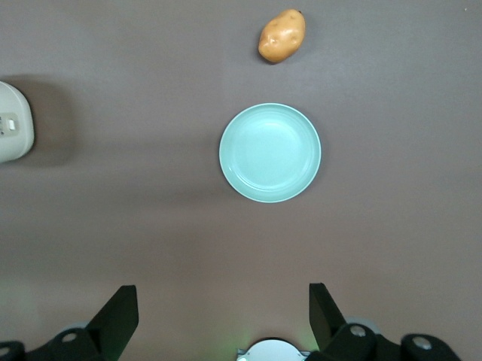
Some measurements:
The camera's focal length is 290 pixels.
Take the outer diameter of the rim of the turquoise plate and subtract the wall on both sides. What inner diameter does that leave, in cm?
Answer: ~18.0 cm.
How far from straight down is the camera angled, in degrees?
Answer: ~17°.
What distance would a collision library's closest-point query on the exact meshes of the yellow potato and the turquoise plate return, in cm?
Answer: ~7.1 cm.
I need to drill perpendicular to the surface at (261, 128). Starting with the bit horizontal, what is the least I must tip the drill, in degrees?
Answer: ~89°.
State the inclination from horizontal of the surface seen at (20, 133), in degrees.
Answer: ~89°.
